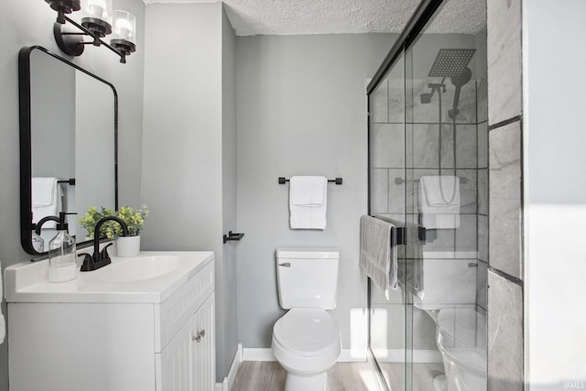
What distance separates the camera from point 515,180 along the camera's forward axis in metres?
0.51

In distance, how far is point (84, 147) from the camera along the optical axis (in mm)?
1353

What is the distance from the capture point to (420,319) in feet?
4.33

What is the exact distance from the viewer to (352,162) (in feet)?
7.32

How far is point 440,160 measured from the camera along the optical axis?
1.15m

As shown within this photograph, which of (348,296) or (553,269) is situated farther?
(348,296)

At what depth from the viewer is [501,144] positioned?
1.77 feet

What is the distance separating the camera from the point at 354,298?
2.24 m

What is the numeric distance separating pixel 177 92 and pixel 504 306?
6.02 ft

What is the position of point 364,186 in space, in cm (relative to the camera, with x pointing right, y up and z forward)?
(52, 7, 223)

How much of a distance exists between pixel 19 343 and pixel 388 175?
1773 millimetres

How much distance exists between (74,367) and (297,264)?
1350mm

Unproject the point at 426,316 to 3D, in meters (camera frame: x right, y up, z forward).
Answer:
(0.54, -0.49, 1.26)

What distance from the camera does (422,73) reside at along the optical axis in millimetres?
1314

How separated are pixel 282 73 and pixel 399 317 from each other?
5.75ft

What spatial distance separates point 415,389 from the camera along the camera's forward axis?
1.38m

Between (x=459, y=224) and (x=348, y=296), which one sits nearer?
(x=459, y=224)

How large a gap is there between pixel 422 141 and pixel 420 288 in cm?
64

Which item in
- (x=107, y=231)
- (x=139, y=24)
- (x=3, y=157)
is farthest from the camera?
(x=139, y=24)

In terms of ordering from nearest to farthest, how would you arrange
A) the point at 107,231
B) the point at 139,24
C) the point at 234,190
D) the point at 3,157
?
1. the point at 3,157
2. the point at 107,231
3. the point at 139,24
4. the point at 234,190

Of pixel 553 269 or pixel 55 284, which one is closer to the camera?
pixel 553 269

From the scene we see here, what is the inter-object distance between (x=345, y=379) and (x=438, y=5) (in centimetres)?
214

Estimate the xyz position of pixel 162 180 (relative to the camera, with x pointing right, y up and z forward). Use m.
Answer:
(-0.77, 0.09, 1.82)
